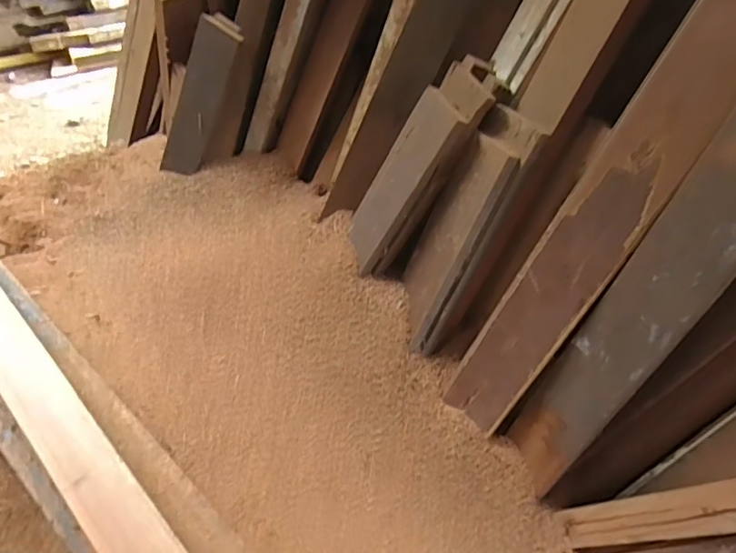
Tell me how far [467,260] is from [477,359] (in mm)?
200

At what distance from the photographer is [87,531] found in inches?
25.54

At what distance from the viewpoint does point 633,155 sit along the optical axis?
77.3 centimetres

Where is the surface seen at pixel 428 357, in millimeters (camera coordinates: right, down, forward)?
(131, 176, 1120)

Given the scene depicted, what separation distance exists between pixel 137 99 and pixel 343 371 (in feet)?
4.28

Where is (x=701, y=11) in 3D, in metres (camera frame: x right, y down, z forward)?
(0.435, -0.346, 0.677)

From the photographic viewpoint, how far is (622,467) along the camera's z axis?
3.139 feet

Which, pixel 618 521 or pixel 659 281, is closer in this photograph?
pixel 659 281

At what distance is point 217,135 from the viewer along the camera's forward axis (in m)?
1.42

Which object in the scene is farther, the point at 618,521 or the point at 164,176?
the point at 164,176

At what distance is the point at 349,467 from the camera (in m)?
1.08

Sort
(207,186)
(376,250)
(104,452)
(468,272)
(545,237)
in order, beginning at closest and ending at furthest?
(104,452)
(545,237)
(468,272)
(376,250)
(207,186)

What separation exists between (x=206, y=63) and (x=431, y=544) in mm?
1232

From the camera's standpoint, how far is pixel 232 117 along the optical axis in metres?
1.41

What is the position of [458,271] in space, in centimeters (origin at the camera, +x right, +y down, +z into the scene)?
(17.5, -1.0, 100.4)

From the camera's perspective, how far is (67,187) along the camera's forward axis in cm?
182.2

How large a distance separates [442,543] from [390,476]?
16.2 cm

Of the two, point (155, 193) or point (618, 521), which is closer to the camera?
point (618, 521)

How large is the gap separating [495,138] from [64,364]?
2.865ft

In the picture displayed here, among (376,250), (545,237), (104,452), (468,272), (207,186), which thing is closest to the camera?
(104,452)

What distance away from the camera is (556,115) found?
0.86 meters

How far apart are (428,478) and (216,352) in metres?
0.53

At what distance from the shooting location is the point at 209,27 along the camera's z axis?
1.26 metres
